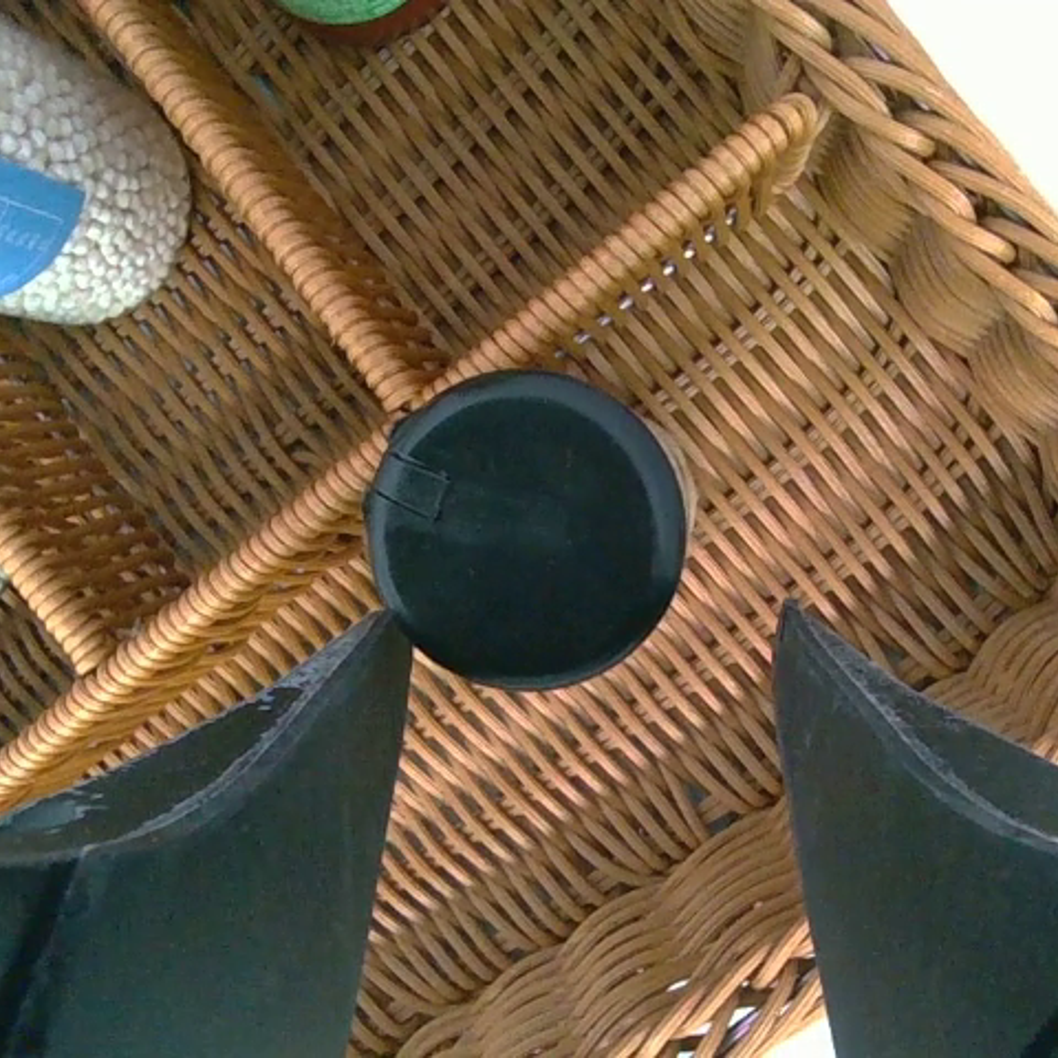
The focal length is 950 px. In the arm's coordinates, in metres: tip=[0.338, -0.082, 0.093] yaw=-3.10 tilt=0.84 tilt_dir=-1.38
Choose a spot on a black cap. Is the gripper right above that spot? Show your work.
Black cap: at (523, 508)
Going straight down, the gripper lands at: (588, 636)
Gap right in the image: about -0.003 m
Gap up in the image: about 0.021 m
Image right, in the arm's axes = (cos(yaw), sin(yaw)) = (cos(-3.10), sin(-3.10)) = (-0.999, -0.042)
Image up, in the arm's axes = (-sin(yaw), cos(yaw)) = (0.042, -0.999)
Move = gap right * image right + gap up * image up = -0.003 * (-0.999, -0.042) + 0.021 * (0.042, -0.999) = (0.004, -0.021) m
Target = tip + move = (0.338, -0.082) + (0.004, -0.021) = (0.342, -0.103) m
Distance to move = sqrt(0.004^2 + (-0.021)^2) = 0.021 m
Lined up (within 0.02 m)? 0.021 >= 0.02, so no
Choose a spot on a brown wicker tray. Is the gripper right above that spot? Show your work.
Brown wicker tray: at (677, 199)
Going straight down, the gripper lands at: (588, 636)
Gap right in the image: about 0.012 m
Gap up in the image: about 0.072 m
Image right, in the arm's axes = (cos(yaw), sin(yaw)) = (cos(-3.10), sin(-3.10)) = (-0.999, -0.042)
Image up, in the arm's axes = (-sin(yaw), cos(yaw)) = (0.042, -0.999)
Move = gap right * image right + gap up * image up = 0.012 * (-0.999, -0.042) + 0.072 * (0.042, -0.999) = (-0.009, -0.072) m
Target = tip + move = (0.338, -0.082) + (-0.009, -0.072) = (0.329, -0.154) m
Distance to move = sqrt((-0.009)^2 + (-0.072)^2) = 0.073 m
Lined up (within 0.02 m)? 0.073 >= 0.02, so no
